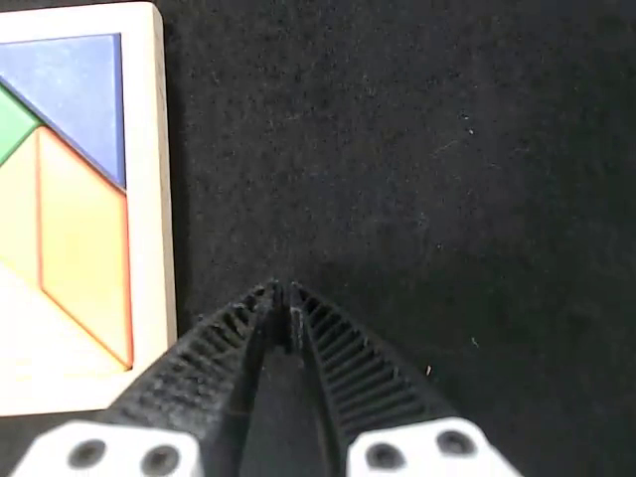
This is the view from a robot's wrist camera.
1. How far does the spot at (387, 267) lie from the point of view of this shot?
About 0.136 m.
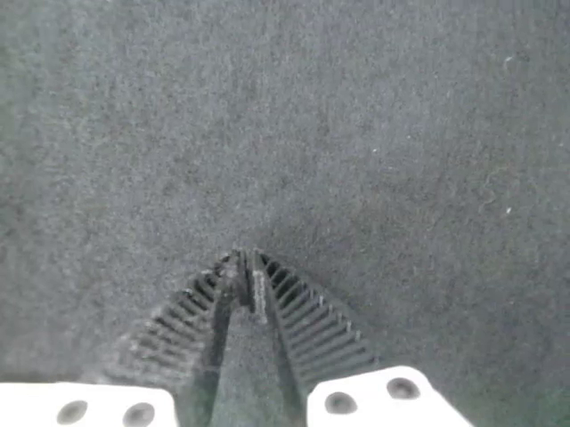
2. How far does the spot at (14, 296) lie from the point of view of this shot?
About 0.131 m.
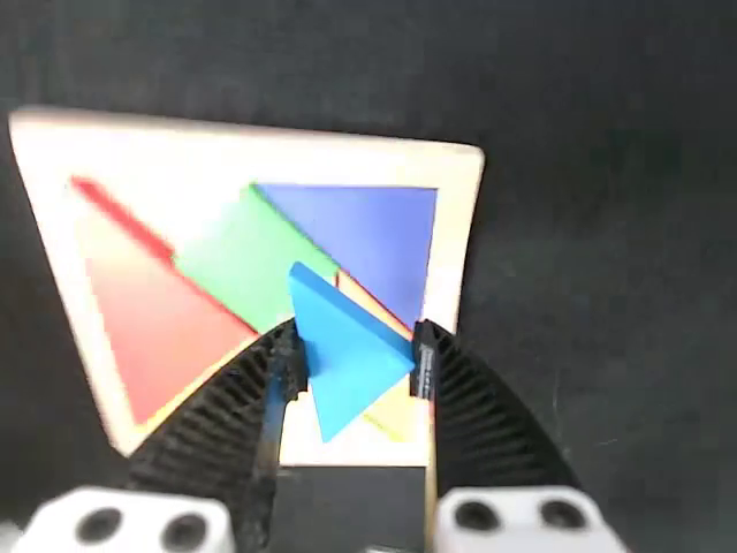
3. How far does the spot at (305, 202) lie from the point of view of this shot?
About 0.149 m.
